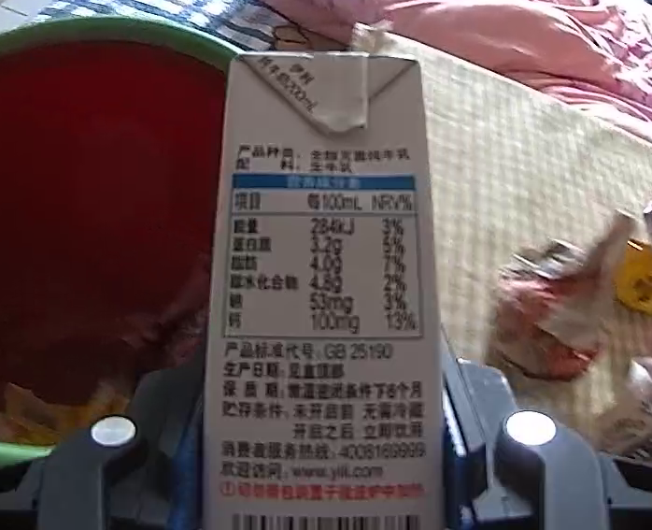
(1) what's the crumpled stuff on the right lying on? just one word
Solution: cloth
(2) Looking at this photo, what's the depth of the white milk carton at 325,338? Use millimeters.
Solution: About 89 mm.
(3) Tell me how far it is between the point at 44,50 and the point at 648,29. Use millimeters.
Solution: Approximately 1554 mm.
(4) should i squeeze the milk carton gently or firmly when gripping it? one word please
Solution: gently
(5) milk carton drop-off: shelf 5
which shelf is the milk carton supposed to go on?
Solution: it goes on shelf 5.
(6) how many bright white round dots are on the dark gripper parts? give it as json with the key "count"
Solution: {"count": 2}
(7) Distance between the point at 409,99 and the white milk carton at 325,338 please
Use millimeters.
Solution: Around 46 mm, point to point.
